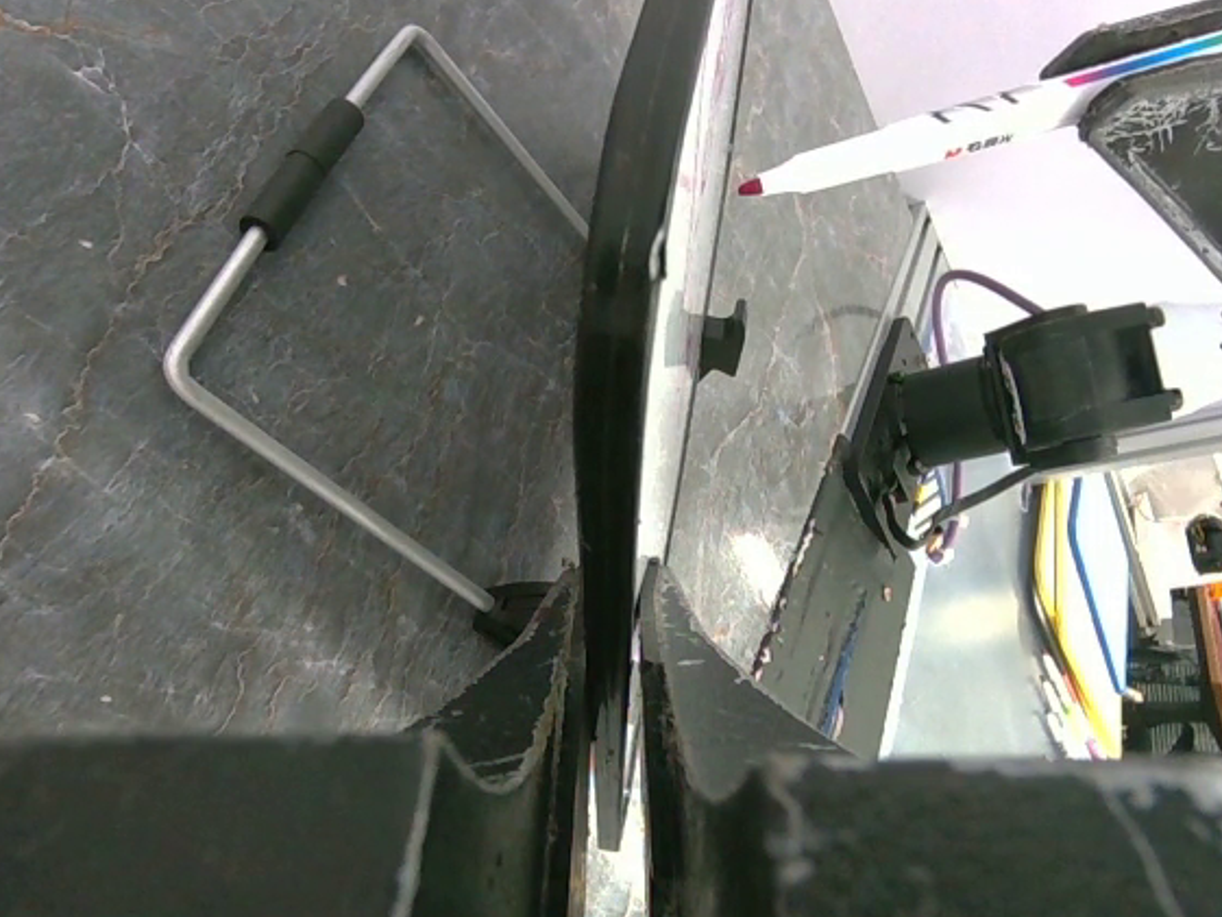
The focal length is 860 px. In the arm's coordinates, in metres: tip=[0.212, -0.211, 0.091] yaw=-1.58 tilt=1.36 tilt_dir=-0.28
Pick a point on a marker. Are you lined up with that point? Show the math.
Marker: pixel (1033, 109)
Going straight down, the gripper lands at: (331, 645)
Offset right in the picture ≈ 0.047 m
Offset up in the picture ≈ 0.097 m
Picture right, in the arm's axes = (cos(yaw), sin(yaw)) = (cos(-1.58), sin(-1.58)) = (-0.009, -1.000)
Picture up, in the arm's axes = (-sin(yaw), cos(yaw)) = (1.000, -0.009)
Move = offset right × picture right + offset up × picture up = 0.047 × (-0.009, -1.000) + 0.097 × (1.000, -0.009) = (0.097, -0.048) m
Target = tip + move = (0.212, -0.211) + (0.097, -0.048) = (0.309, -0.259) m
Distance to move = √(0.097² + (-0.048)²) = 0.108 m
Lined up (within 0.02 m)? 0.108 ≥ 0.02, so no
